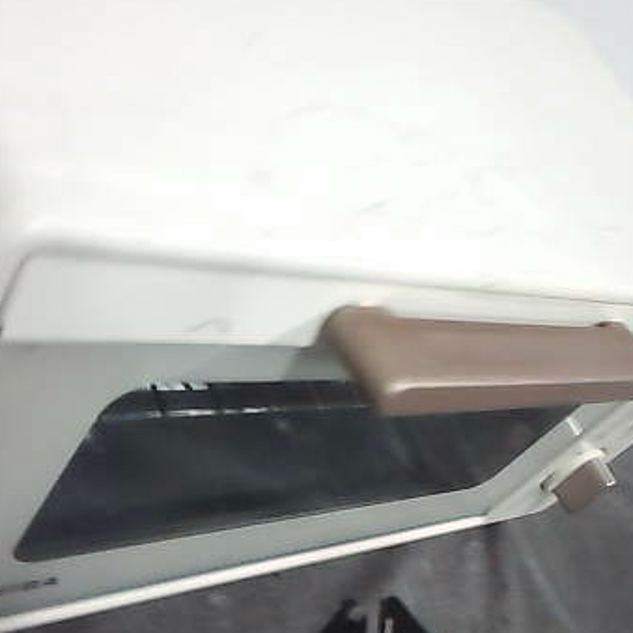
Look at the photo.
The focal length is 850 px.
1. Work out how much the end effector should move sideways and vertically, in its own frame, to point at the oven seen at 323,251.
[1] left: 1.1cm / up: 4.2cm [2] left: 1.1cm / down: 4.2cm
[1] left: 1.1cm / up: 4.2cm
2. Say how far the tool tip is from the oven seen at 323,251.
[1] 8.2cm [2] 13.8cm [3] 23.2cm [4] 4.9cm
[1] 8.2cm
